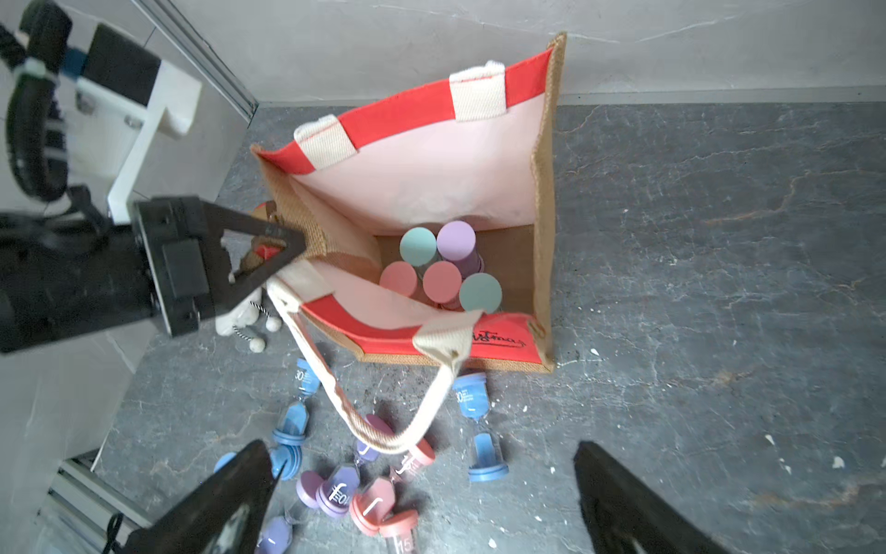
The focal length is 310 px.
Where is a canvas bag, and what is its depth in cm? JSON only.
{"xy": [441, 154], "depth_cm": 27.7}
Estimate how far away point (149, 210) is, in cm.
15.2
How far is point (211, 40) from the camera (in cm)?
59.5
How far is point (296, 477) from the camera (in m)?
0.413
